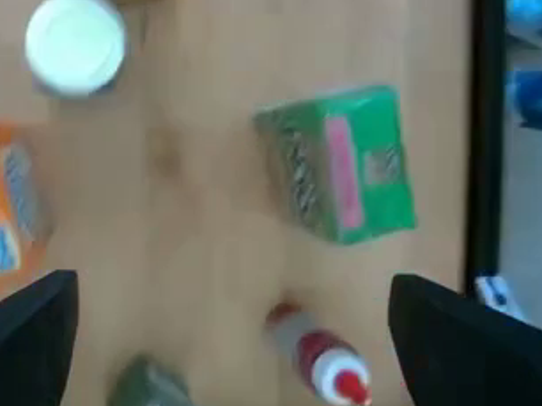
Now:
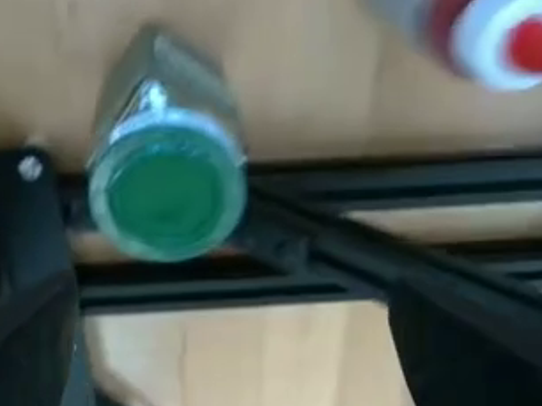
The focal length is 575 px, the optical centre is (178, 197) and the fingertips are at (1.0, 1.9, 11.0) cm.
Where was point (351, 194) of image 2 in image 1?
out of view
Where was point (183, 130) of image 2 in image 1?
out of view
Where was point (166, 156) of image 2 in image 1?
out of view
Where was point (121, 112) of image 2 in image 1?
out of view
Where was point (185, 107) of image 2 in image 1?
out of view
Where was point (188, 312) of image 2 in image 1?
out of view
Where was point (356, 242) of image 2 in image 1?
out of view
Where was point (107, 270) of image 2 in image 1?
out of view
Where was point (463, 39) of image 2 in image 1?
[316, 378]
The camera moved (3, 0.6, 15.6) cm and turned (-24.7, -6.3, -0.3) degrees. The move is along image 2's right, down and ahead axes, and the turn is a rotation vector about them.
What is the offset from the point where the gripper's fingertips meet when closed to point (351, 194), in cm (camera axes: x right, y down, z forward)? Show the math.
In image 1: out of view, so can't triangulate
Estimated depth ≈ 27.0 cm
Right of the camera = (x − centre x) × depth / focal length = (351 − 178) × 27.0 / 575 = 8.1 cm
Down from the camera = (y − centre y) × depth / focal length = (194 − 197) × 27.0 / 575 = -0.1 cm
Offset = (right, down, depth) − fingertips = (8.1, -0.1, 27.0) − (1.0, 1.9, 11.0) = (7.1, -2.0, 16.0) cm
Between the fingers? no
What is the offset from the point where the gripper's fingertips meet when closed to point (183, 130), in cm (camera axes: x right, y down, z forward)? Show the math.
In image 1: out of view, so can't triangulate
Estimated depth ≈ 16.1 cm
Right of the camera = (x − centre x) × depth / focal length = (183 − 178) × 16.1 / 575 = 0.1 cm
Down from the camera = (y − centre y) × depth / focal length = (130 − 197) × 16.1 / 575 = -1.9 cm
Offset = (right, down, depth) − fingertips = (0.1, -1.9, 16.1) − (1.0, 1.9, 11.0) = (-0.9, -3.8, 5.1) cm
Between the fingers? no
